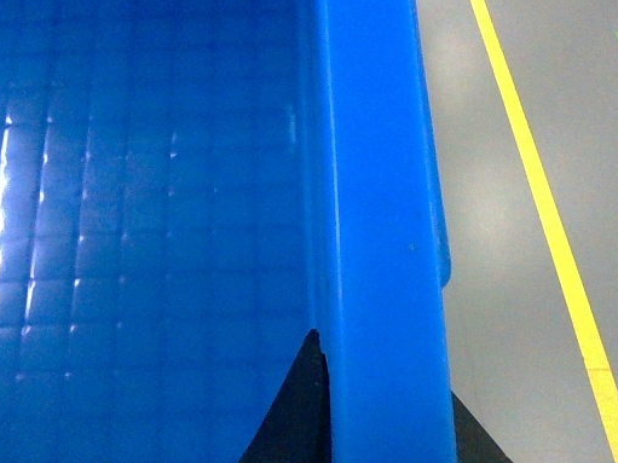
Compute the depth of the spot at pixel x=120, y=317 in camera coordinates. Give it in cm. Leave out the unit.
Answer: 22.2
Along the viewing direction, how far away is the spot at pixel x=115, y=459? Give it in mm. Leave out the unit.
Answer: 205
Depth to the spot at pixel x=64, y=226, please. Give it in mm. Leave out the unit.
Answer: 241
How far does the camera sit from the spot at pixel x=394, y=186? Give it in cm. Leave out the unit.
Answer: 7.2
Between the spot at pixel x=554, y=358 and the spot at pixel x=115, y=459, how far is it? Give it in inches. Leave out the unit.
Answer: 46.9
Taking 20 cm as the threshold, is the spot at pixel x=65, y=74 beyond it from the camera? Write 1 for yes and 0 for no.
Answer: 1
